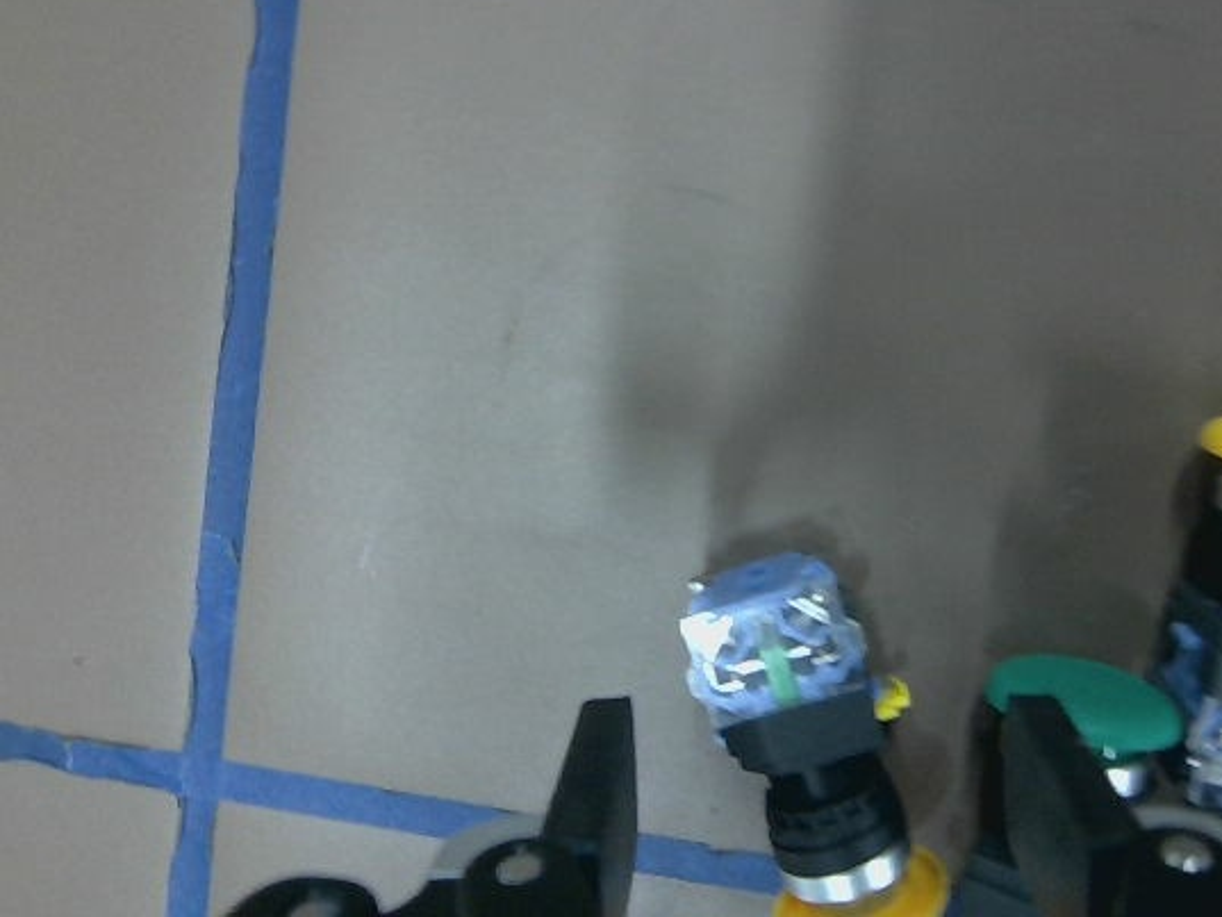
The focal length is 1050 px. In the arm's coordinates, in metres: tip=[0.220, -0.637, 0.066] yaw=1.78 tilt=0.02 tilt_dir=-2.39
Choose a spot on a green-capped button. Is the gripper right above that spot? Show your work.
Green-capped button: at (1125, 717)
Going straight down, the gripper lands at: (801, 637)
Error right in the picture: about 0.064 m
Error up in the picture: about -0.017 m
Picture right, in the arm's axes = (cos(yaw), sin(yaw)) = (cos(1.78), sin(1.78)) = (-0.208, 0.978)
Picture up, in the arm's axes = (-sin(yaw), cos(yaw)) = (-0.978, -0.208)
Move = error right * picture right + error up * picture up = 0.064 * (-0.208, 0.978) + (-0.017) * (-0.978, -0.208) = (0.003, 0.066) m
Target = tip + move = (0.220, -0.637) + (0.003, 0.066) = (0.223, -0.571) m
Length of the move = sqrt(0.003^2 + 0.066^2) = 0.066 m
Lined up (within 0.02 m)? 0.066 >= 0.02, so no
